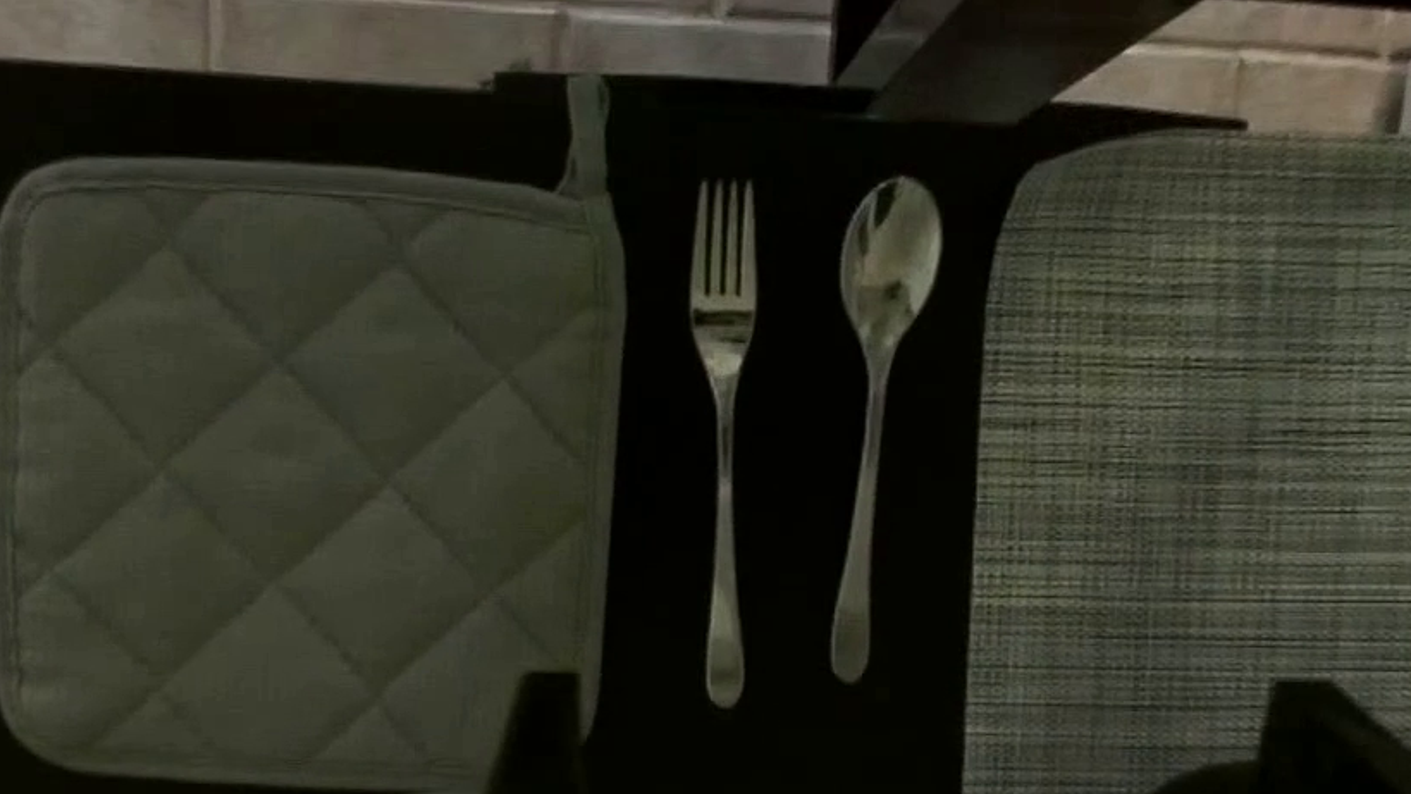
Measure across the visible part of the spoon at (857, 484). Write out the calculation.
Actual size: about 16.9 cm
Endpoints: (832, 665), (902, 177)
Size in pixels = sqrt((902 - 832)^2 + (665 - 177)^2) = 493 px
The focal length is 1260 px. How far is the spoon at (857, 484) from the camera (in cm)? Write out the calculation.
Distance = focal length * actual size / size in pixels = 1260 * 16.9 / 493 = 43.2 cm
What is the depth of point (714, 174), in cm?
42.6
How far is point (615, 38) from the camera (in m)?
1.190
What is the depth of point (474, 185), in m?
0.419
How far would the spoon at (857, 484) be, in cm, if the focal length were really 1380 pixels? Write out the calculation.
Distance = focal length * actual size / size in pixels = 1380 * 16.9 / 493 = 47.3 cm
